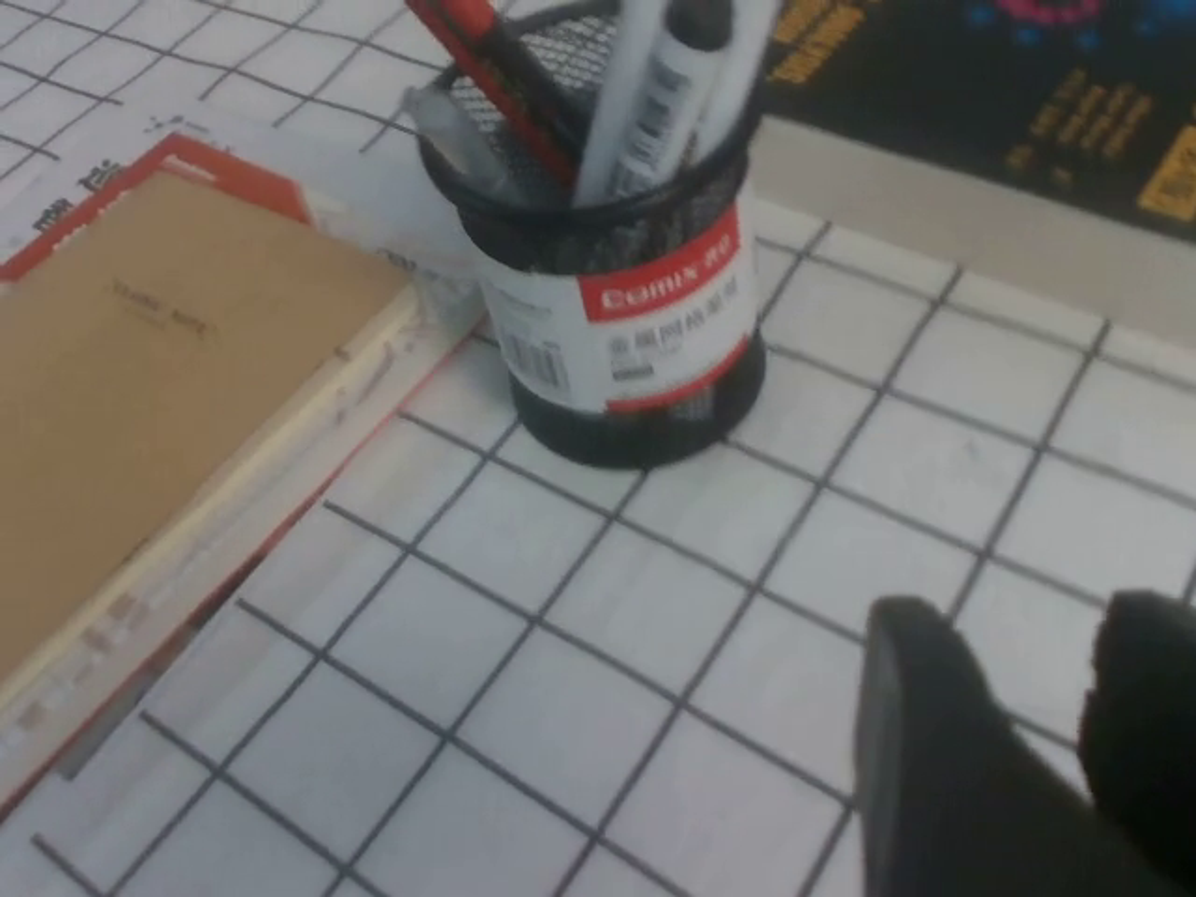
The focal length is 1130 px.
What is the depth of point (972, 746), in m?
0.083
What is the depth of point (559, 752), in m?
0.291
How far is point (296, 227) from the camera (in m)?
0.400
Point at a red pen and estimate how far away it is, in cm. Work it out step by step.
Pixel: (542, 113)
Edge pixels: (486, 96), (532, 55)
Apparent size = sqrt((532 - 486)^2 + (96 - 55)^2) = 62 px
Actual size: about 1.6 cm
Depth = focal length * actual size / apparent size = 1130 * 1.6 / 62 = 29.2 cm
